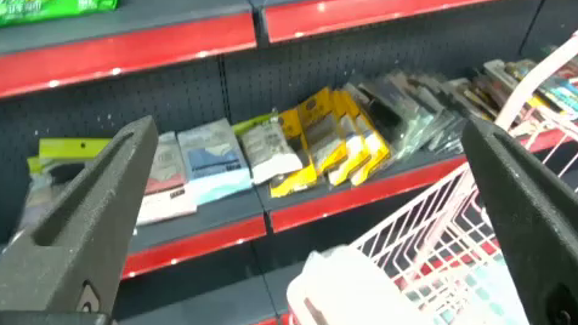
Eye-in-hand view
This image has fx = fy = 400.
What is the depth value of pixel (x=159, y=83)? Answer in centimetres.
83.2 cm.

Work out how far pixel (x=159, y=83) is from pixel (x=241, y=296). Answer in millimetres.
600 mm.

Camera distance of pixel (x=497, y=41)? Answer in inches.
42.6 in.

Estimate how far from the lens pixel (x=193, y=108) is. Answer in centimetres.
90.2 cm.

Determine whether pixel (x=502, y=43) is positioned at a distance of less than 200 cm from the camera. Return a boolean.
True

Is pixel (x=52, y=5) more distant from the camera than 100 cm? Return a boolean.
False

